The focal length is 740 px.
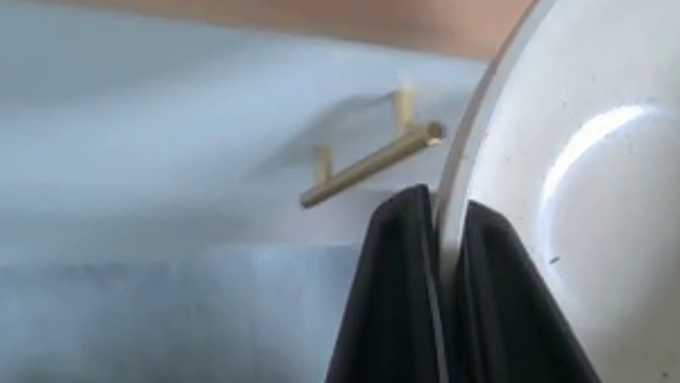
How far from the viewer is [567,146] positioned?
0.501 feet

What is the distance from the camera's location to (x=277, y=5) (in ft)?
0.758

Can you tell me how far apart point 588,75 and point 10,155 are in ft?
1.078

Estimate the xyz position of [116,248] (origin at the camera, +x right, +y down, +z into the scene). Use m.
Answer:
(-0.212, 0.055, 0.716)

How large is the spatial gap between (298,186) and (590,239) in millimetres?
376

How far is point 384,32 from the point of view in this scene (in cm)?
25.0

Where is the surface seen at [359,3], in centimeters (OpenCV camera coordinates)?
(0.7, -6.1, 24.6)

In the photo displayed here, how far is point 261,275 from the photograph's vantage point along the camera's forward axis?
3.320 ft

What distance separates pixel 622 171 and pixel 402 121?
22.4 cm

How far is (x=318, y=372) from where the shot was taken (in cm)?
104.1

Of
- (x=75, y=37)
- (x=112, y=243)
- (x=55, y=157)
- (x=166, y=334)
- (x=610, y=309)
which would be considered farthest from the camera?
(x=166, y=334)

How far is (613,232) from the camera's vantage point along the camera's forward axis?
15.9 cm

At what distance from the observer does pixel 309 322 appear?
3.416 ft

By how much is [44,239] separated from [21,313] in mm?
268

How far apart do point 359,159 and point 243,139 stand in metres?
0.085

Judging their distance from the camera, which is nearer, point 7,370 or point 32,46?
point 32,46

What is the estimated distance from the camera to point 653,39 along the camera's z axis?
0.148 m

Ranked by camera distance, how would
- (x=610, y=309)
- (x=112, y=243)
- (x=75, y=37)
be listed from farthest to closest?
(x=112, y=243) → (x=75, y=37) → (x=610, y=309)

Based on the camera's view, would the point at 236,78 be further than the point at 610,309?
Yes

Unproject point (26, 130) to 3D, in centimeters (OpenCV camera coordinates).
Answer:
(-14.6, -2.8, 35.5)

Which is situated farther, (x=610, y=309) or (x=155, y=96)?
(x=155, y=96)

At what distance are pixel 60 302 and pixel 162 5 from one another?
753mm

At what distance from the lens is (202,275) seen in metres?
0.972
